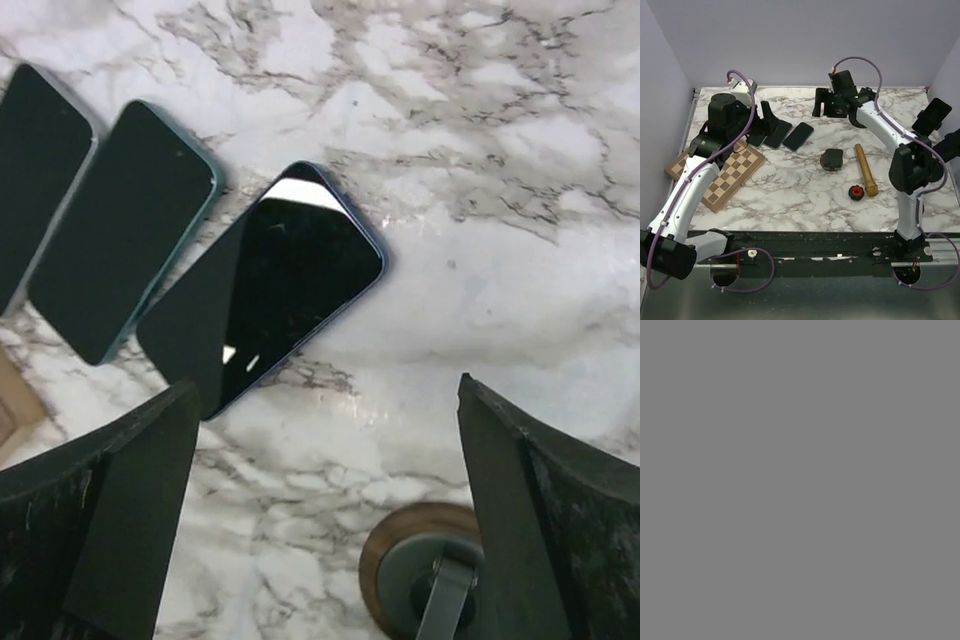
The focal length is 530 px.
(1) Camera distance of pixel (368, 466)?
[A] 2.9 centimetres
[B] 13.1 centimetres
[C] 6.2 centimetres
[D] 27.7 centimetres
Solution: D
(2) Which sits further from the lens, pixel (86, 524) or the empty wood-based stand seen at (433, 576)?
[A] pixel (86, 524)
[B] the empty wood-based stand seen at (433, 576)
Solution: B
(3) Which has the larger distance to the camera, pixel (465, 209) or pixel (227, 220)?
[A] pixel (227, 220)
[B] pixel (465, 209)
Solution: A
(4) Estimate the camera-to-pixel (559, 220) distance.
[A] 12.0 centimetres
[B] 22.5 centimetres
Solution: B
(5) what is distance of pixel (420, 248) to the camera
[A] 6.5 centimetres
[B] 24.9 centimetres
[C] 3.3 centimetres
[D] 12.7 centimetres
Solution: B
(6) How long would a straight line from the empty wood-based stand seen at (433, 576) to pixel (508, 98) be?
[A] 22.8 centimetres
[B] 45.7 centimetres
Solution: A
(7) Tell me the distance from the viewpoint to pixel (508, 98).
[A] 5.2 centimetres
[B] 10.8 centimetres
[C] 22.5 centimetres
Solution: C
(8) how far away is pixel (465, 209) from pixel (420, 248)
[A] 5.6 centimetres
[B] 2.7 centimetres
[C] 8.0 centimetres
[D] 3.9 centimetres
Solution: B
